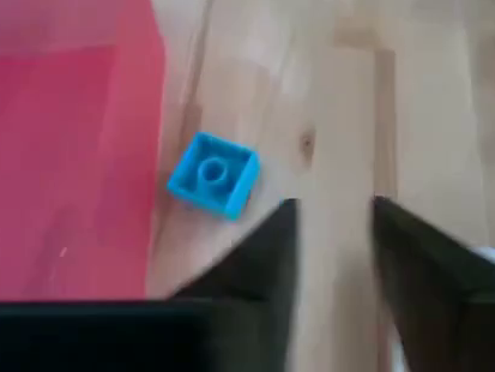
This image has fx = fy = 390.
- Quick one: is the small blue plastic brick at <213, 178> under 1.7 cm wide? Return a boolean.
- False
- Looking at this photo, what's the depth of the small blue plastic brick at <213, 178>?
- About 19.0 cm.
